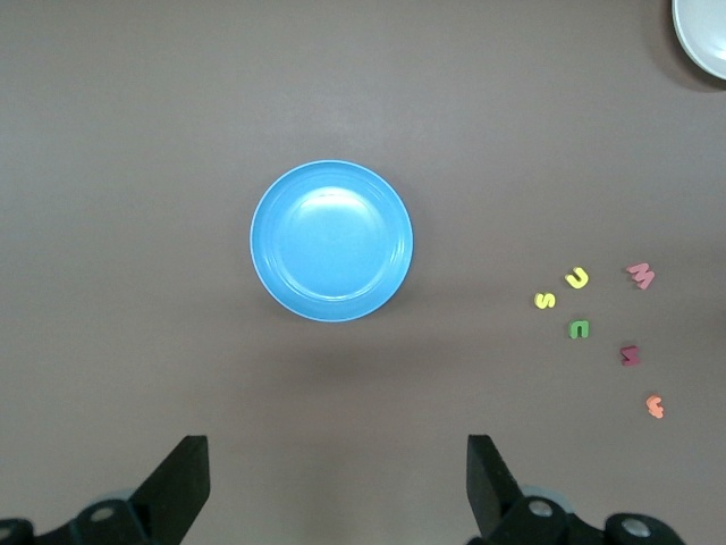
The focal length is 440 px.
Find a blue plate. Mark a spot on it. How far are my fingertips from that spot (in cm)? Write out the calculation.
Where the fingertips would meet: pixel (339, 443), depth ≈ 16.4 cm
Blue plate: pixel (331, 235), depth ≈ 55.4 cm
Ahead = object depth - fingertip depth = 55.4 - 16.4 = 39.0 cm
Right of the fingertips ≈ -3.3 cm
Down from the fingertips ≈ -11.5 cm
Total distance = √(ahead² + right² + down²) = √(39.0² + (-3.3)² + (-11.5)²) = 40.8 cm
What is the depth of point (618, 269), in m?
0.572
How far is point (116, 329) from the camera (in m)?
0.578
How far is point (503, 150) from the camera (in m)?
0.545
